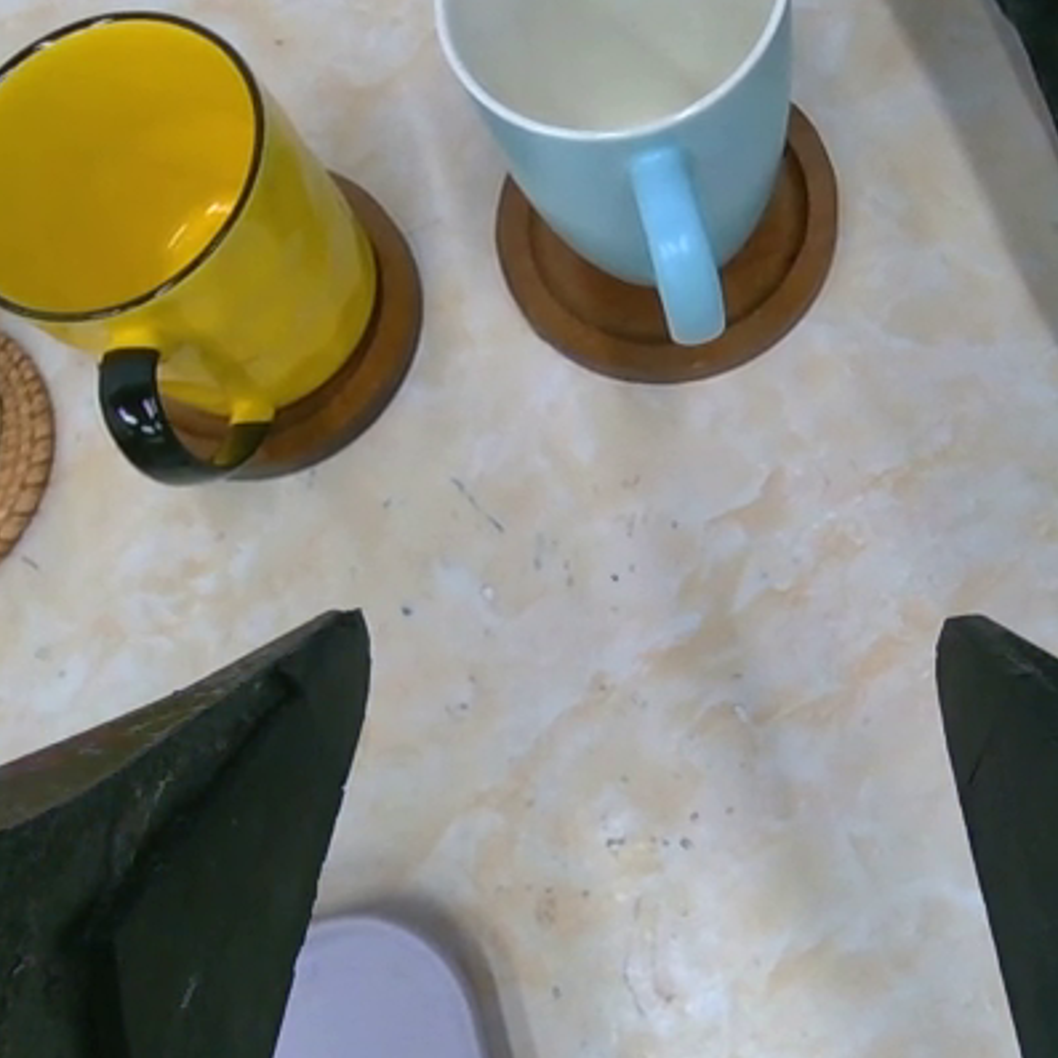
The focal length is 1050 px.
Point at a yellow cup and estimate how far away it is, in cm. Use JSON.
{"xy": [131, 195], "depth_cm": 31.3}
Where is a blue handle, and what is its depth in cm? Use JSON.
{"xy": [688, 281], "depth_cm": 22.6}
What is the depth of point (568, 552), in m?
0.318
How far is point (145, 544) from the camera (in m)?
0.336
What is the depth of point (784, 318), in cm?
31.9
